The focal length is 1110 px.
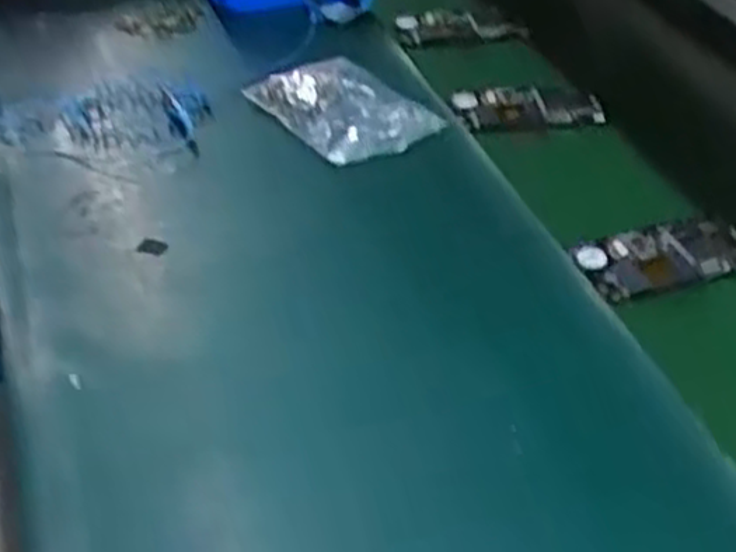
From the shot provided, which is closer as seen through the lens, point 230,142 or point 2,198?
point 2,198

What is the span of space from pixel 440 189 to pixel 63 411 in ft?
0.970

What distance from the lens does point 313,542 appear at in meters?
0.647

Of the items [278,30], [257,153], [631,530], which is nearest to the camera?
[631,530]

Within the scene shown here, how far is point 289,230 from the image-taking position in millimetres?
761

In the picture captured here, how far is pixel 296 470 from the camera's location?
2.179ft

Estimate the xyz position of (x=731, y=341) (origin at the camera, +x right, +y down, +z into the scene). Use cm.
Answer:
(22.3, 4.0, 66.9)

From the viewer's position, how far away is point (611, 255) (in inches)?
29.34

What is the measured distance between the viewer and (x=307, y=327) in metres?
0.706

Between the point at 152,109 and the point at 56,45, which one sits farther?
the point at 56,45

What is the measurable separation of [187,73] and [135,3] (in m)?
0.087

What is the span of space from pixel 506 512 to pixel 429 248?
0.611ft

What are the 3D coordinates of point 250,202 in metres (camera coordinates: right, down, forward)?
(-0.083, -0.052, 0.786)

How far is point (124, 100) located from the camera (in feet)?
2.908

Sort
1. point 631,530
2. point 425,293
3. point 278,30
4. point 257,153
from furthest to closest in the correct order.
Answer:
point 278,30, point 257,153, point 425,293, point 631,530

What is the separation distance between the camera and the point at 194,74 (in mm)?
922

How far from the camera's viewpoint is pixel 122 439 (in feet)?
2.120

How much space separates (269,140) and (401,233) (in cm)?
15.0

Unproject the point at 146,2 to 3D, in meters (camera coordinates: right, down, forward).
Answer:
(-0.188, -0.233, 0.951)

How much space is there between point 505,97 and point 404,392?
32.5cm

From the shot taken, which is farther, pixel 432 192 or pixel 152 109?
pixel 152 109

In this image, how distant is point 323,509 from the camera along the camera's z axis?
0.657m

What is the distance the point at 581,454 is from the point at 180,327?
0.259 meters
